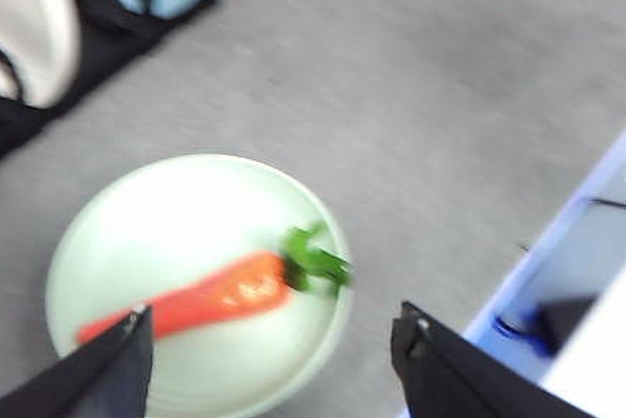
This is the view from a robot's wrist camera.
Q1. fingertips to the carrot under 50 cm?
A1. yes

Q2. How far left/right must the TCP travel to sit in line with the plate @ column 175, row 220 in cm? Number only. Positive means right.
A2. -7.5

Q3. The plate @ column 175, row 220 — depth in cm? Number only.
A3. 49.5

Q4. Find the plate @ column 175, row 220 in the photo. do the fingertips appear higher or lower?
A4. lower

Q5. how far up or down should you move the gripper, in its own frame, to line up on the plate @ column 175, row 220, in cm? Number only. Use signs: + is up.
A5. -12.1

